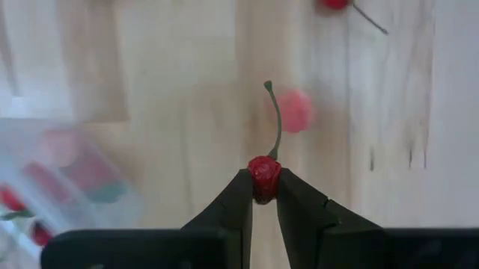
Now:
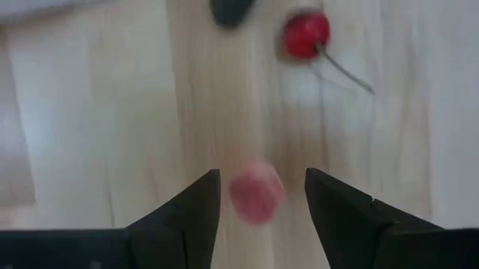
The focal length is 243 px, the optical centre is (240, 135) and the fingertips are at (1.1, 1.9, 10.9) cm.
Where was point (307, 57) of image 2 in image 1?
[339, 7]
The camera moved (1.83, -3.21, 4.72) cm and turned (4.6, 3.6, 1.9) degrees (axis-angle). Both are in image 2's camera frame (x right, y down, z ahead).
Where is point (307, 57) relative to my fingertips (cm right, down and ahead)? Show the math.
Match in image 1: (339, 7)
Lens distortion: small
Without the rotation = (339, 7) rotated by (-4.6, -3.6, -1.9) degrees = (315, 31)
Disparity in y = 31 - 57 = -26 px
Pixels from centre = 31 - 135 = -104 px
Depth = (focal length * move down - pixels from centre * move ahead) / disparity = (243 * (-3.21) - (-104) * 4.72) / (-26) = (-780.03 - (-490.88)) / (-26) = -289.15 / (-26) = 11.1 cm
Right of the camera = (x - centre x) * depth / focal length = (307 - 240) * 11.1 / 243 = 3.1 cm
Down from the camera = (y - centre y) * depth / focal length = (57 - 135) * 11.1 / 243 = -3.6 cm
From the fingertips = (right, down, depth) - fingertips = (3.1, -3.6, 11.1) - (1.1, 1.9, 10.9) = (2.0, -5.5, 0.2) cm
Between the fingers? no
